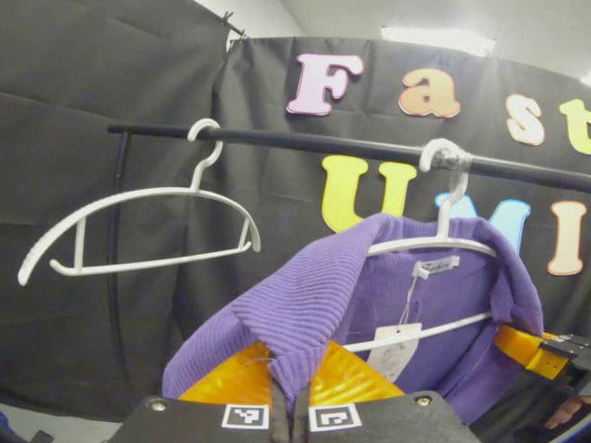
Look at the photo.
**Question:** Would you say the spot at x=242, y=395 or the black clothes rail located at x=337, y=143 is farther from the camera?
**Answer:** the black clothes rail located at x=337, y=143

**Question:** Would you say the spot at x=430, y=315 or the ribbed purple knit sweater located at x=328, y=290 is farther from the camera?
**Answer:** the spot at x=430, y=315

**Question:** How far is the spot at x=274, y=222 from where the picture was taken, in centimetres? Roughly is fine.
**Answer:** approx. 104 centimetres

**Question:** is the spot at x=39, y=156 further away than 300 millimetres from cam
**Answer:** yes

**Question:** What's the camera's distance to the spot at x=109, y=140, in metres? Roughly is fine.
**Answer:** approx. 0.82 metres

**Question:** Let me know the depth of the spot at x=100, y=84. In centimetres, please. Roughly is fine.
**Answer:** approx. 73 centimetres

